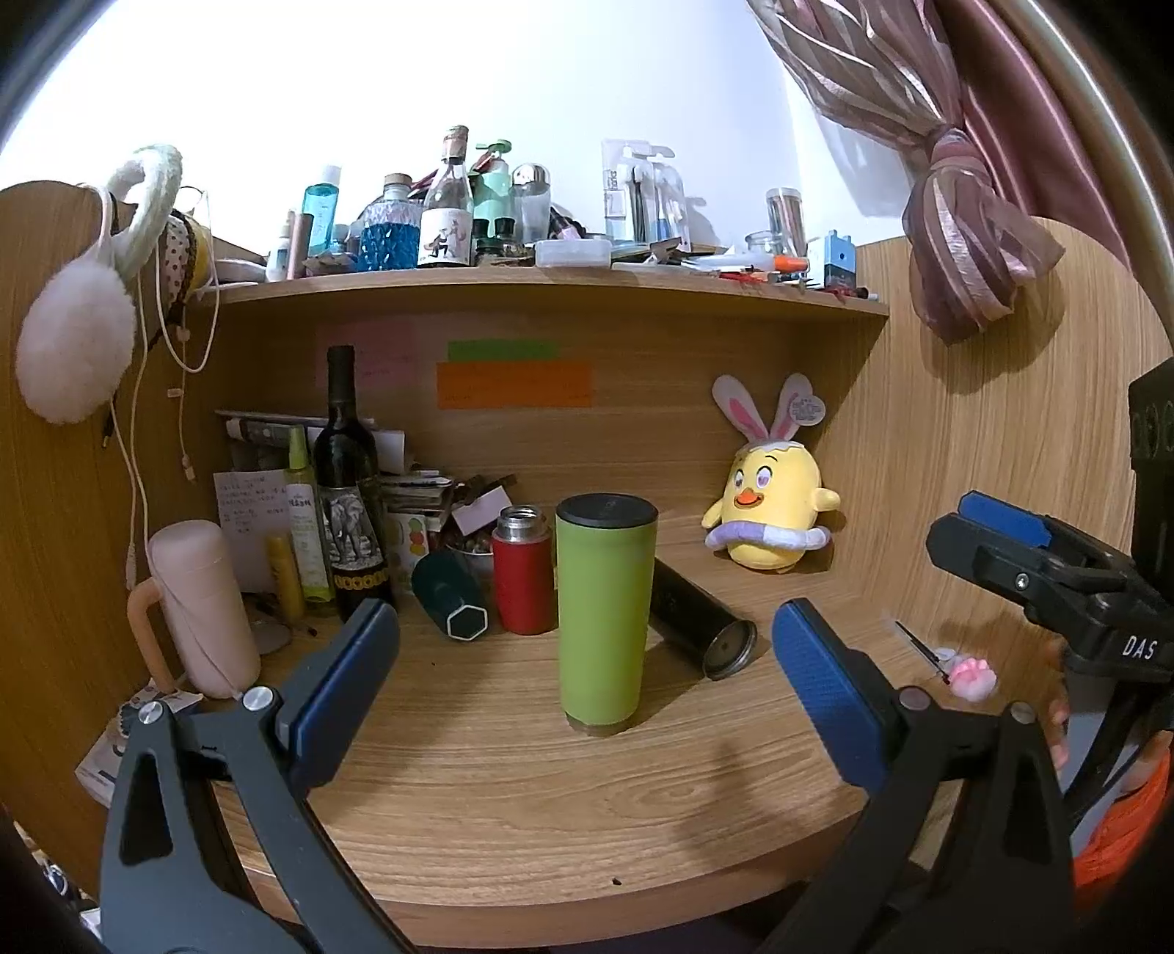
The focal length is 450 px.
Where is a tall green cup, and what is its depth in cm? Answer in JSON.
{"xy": [604, 615], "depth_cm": 27.6}
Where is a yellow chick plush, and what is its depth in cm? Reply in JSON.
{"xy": [771, 507], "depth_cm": 53.9}
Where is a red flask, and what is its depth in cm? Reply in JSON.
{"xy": [523, 573], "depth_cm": 42.8}
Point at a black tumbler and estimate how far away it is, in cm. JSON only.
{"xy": [701, 617], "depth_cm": 38.1}
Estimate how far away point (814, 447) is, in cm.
60.6
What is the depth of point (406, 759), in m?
0.264
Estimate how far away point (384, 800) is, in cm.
22.2
